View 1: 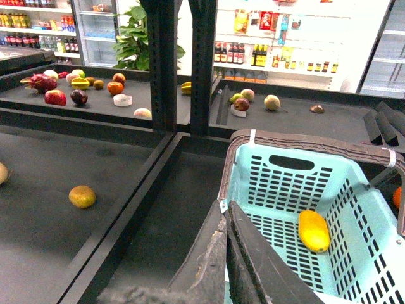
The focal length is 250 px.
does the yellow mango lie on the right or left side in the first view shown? right
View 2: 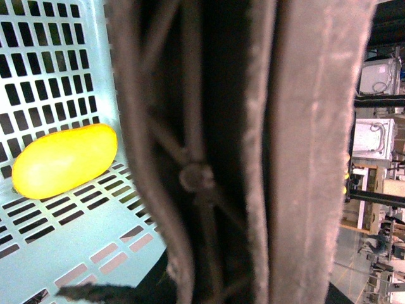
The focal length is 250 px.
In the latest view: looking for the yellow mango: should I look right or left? left
